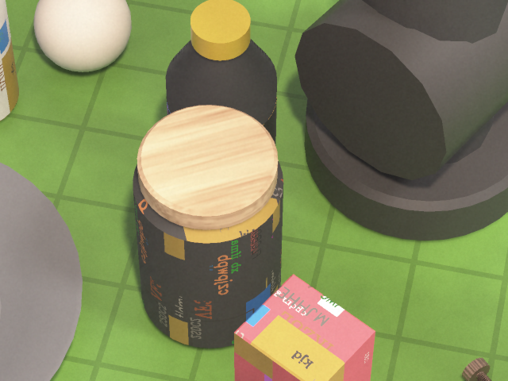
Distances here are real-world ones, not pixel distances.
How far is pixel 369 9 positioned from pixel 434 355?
0.187 metres

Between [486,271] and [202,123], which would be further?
[486,271]

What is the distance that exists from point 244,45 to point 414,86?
0.287 feet

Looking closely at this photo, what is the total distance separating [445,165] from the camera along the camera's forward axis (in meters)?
1.004

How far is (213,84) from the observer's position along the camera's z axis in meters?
0.928

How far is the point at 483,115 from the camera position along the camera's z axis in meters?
0.950

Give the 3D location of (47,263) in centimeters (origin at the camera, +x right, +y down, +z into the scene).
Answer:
(-11.1, 3.9, 98.7)

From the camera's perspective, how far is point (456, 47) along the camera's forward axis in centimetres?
92.5

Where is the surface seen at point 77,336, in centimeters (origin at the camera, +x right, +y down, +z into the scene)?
(-9.4, 7.7, 97.8)

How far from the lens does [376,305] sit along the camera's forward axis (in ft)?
3.250

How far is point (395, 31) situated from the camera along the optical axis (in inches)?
36.20

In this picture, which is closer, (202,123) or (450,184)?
(202,123)

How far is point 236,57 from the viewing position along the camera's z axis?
924 mm

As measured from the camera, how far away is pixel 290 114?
1.069m

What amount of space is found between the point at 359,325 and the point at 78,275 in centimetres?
26.7

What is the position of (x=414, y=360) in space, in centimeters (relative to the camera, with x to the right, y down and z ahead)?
(8.5, 9.0, 97.0)

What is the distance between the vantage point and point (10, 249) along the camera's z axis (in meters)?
1.000

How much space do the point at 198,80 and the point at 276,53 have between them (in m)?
0.175

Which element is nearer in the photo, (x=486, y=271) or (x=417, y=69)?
(x=417, y=69)

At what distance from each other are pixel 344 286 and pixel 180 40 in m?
0.199

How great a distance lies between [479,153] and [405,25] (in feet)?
0.389
